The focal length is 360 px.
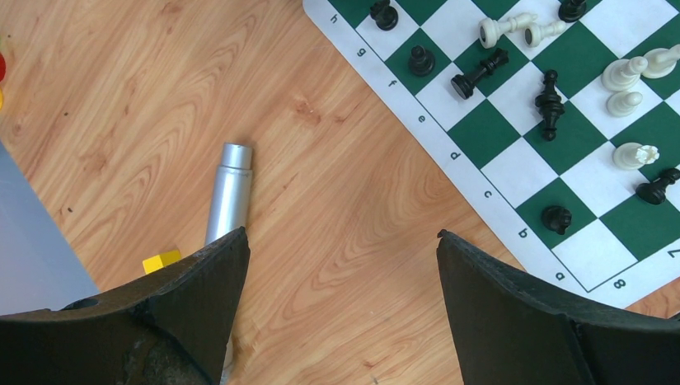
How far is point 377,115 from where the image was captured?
0.285 meters

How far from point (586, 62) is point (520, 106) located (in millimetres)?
48

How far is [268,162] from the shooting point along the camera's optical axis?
322 mm

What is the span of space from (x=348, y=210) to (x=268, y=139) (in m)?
0.097

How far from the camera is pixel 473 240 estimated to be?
26.4cm

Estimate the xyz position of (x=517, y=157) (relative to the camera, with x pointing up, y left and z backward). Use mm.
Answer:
(25, -126, -250)

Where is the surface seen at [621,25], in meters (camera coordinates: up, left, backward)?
(0.107, -0.181, -0.223)

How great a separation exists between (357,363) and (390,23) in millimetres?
278

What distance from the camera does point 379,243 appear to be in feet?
0.951

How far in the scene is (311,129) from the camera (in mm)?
305

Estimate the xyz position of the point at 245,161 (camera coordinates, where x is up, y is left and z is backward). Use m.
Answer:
(0.026, 0.081, -0.308)

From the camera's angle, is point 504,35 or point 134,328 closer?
point 134,328

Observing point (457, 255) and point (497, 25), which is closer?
point (457, 255)

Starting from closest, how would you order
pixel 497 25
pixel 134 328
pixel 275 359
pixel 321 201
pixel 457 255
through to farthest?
pixel 134 328
pixel 457 255
pixel 497 25
pixel 321 201
pixel 275 359

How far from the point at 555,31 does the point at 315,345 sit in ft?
1.001

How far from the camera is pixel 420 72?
26.4 centimetres

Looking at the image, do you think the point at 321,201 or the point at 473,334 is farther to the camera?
the point at 321,201

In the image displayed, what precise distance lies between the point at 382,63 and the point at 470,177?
11.1 cm

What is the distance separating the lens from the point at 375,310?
0.967 feet

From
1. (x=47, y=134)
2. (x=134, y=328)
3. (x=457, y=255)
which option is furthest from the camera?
(x=47, y=134)

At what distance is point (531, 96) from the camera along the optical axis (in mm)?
244

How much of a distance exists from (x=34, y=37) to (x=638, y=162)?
601 millimetres

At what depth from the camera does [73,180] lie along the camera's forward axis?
1.351 ft
